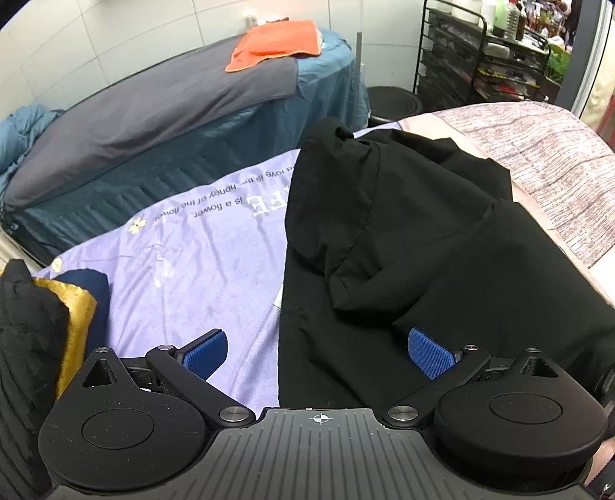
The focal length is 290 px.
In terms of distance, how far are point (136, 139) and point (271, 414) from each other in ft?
2.909

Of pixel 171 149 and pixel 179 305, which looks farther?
pixel 171 149

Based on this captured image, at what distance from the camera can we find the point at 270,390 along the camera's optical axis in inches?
11.14

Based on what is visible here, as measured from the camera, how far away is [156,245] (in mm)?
404

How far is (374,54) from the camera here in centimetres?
110.0

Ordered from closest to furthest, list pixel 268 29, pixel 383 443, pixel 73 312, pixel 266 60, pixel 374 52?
pixel 383 443 → pixel 73 312 → pixel 266 60 → pixel 268 29 → pixel 374 52

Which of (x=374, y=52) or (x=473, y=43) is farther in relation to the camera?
(x=374, y=52)

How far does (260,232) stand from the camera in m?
0.394

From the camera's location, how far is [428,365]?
11.5cm

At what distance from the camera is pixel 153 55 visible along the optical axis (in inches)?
39.60

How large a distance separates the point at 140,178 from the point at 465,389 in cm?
97.9

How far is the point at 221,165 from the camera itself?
0.796m

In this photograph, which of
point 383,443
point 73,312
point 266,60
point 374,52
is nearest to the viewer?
point 383,443

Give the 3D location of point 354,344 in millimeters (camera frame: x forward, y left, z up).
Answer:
(278, -42, -84)

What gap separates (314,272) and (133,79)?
1378 millimetres

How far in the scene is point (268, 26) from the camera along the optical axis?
2.723 ft

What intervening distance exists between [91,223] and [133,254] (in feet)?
2.554

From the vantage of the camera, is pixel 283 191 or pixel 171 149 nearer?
pixel 283 191

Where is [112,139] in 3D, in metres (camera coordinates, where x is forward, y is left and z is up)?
(0.669, 0.617, 0.372)

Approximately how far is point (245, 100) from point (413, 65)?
3.287 ft

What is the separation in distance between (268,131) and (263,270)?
20.19 inches

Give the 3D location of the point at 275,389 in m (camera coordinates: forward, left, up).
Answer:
(0.283, 0.040, -0.138)

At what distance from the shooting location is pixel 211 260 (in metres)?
0.379
